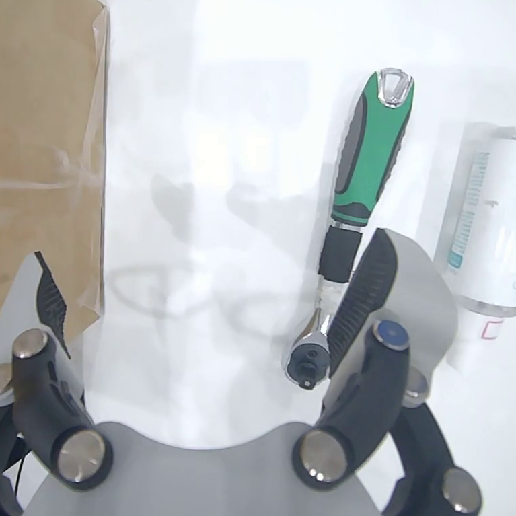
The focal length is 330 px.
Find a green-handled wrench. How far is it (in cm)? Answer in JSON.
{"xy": [381, 112], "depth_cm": 17.1}
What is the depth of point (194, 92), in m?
0.22
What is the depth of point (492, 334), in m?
0.17
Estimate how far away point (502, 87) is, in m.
0.17
